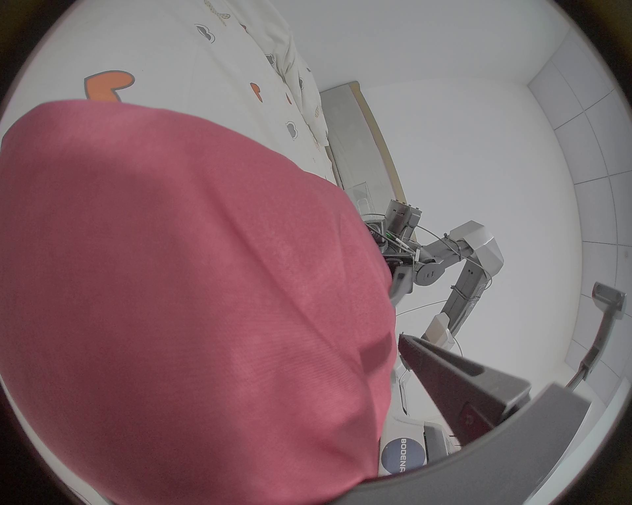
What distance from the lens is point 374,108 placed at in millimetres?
1074

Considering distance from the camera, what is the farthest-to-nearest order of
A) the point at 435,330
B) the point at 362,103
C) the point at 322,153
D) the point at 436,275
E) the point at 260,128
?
the point at 362,103, the point at 322,153, the point at 435,330, the point at 436,275, the point at 260,128

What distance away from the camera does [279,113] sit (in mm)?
293

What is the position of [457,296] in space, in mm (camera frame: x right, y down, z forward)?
(342, 104, 331)

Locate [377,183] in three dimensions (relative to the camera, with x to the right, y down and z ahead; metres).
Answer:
(0.387, -0.440, 0.998)

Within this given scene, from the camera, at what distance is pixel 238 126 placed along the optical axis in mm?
148

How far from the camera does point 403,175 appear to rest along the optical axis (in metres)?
1.071

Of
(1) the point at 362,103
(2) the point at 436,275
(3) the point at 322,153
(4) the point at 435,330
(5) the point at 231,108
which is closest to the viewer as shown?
(5) the point at 231,108

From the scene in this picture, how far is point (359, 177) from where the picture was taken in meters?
1.023

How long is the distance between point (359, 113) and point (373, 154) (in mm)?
345

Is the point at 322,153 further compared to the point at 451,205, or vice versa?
the point at 451,205

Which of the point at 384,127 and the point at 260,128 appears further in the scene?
the point at 384,127

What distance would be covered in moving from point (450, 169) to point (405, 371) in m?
1.356

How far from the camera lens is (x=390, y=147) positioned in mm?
1076

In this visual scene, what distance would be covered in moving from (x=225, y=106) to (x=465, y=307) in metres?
0.544

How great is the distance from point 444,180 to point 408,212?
47.47 inches

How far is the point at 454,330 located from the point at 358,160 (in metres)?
1.054

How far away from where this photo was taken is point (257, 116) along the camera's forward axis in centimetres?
19.3

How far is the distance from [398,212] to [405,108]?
4.823 ft

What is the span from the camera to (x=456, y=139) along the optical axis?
3.088 ft

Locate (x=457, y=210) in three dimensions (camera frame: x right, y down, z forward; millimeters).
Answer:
(1041, -318, 1006)

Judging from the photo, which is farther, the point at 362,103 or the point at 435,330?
the point at 362,103

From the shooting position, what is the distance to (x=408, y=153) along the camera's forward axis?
3.455ft
